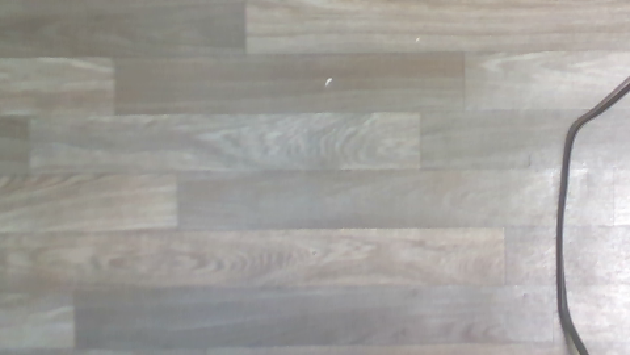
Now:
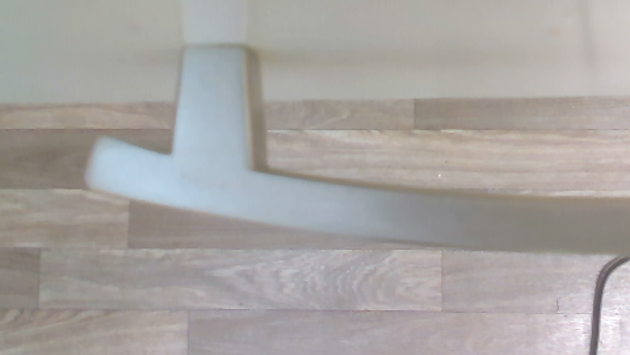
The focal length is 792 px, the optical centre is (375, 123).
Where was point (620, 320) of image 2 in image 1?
[587, 172]
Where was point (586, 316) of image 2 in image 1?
[555, 169]
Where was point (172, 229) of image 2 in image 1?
[158, 96]
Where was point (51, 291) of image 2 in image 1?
[42, 157]
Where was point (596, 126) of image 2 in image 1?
out of view
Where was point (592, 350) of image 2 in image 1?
[561, 201]
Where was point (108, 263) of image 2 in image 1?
[96, 129]
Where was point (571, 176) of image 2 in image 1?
[544, 38]
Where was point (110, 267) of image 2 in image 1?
[99, 133]
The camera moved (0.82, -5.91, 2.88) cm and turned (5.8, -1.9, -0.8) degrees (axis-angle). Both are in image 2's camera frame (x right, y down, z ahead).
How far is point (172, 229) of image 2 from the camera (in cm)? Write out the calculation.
Same point in image 1: (158, 96)
Lens distortion: small
Without the rotation = (158, 96) rotated by (-5.8, 1.9, 0.8) degrees = (186, 173)
Shift in y = 173 - 229 = -56 px
Pixels from centre = 173 - 123 = 50 px
Depth = (focal length * move down - pixels from centre * move ahead) / shift = (792 * (-5.91) - 50 * 2.88) / (-56) = (-4680.72 - 144) / (-56) = -4824.72 / (-56) = 86.2 cm
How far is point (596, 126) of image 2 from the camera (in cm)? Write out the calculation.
Same point in image 1: out of view, so can't triangulate
Estimated depth: about 86.2 cm
